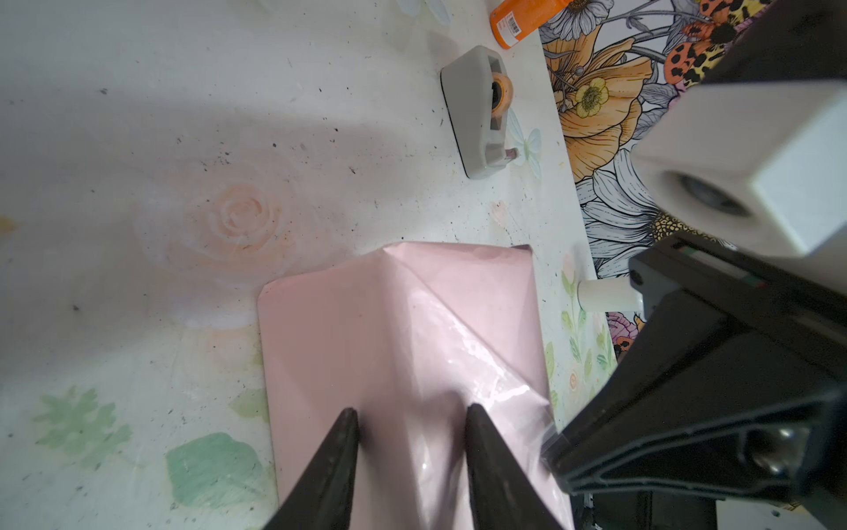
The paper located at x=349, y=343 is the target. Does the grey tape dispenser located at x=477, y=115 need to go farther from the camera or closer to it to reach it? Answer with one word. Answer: Closer.
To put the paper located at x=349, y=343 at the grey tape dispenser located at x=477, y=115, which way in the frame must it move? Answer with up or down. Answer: Up.
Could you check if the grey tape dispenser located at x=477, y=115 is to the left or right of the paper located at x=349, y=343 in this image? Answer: Right.
